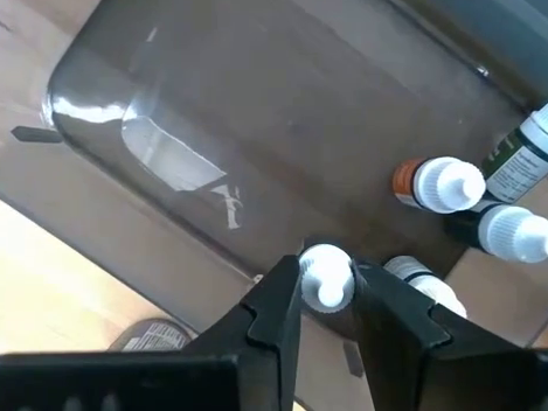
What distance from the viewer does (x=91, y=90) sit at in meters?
0.151

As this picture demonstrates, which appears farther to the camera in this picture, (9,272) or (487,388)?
(9,272)

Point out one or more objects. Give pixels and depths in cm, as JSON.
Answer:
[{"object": "tiny white-capped bottle", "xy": [324, 278], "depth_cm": 9.5}]

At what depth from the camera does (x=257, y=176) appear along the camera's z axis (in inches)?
5.98

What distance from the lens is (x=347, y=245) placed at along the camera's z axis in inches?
6.03

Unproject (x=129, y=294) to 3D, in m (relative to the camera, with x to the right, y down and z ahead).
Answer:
(-0.059, 0.036, 0.156)

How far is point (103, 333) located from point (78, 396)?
0.135 m

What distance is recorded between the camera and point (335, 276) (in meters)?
0.095

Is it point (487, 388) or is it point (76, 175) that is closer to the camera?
point (487, 388)

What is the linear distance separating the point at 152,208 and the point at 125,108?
41 millimetres

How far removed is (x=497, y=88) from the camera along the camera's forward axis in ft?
0.481

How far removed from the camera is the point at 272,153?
0.496 ft

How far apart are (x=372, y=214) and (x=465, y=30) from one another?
0.080 m

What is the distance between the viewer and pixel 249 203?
6.02 inches

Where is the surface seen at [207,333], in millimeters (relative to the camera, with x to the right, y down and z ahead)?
(-11, 22, 64)

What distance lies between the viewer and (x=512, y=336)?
156mm

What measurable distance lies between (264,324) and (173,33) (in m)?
0.126
